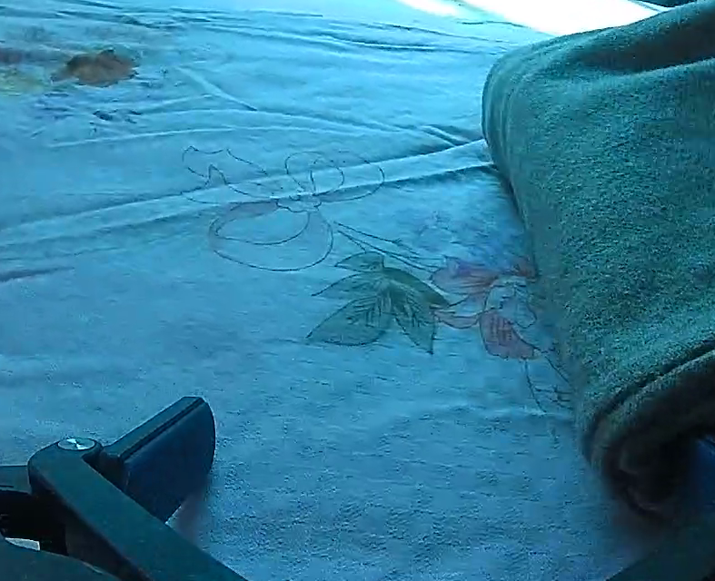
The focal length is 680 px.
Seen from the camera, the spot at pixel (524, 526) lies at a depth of 14.6 cm.
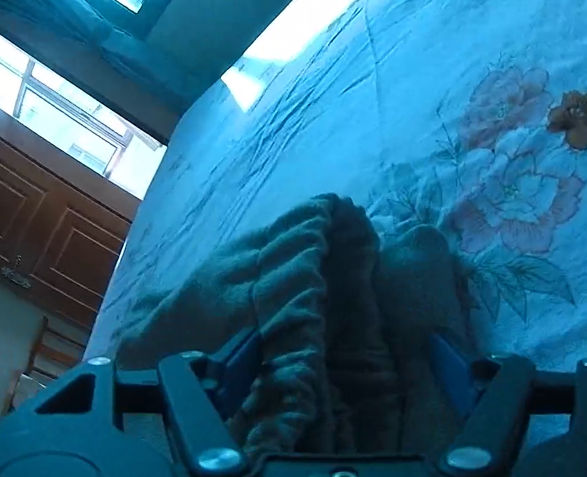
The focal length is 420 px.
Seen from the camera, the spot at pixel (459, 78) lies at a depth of 23.0 cm.
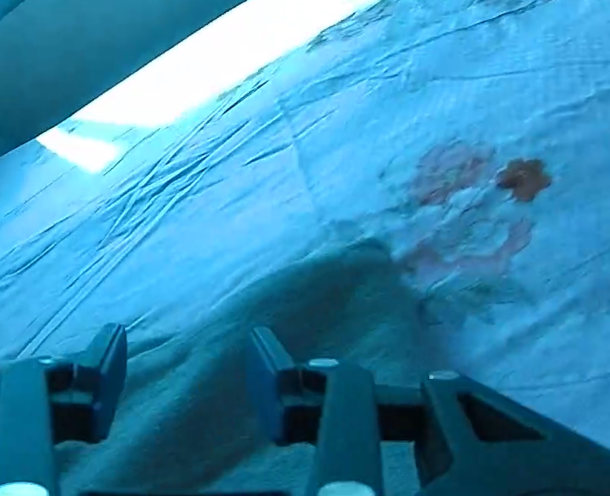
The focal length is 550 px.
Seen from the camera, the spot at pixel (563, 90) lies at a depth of 30.9 cm.
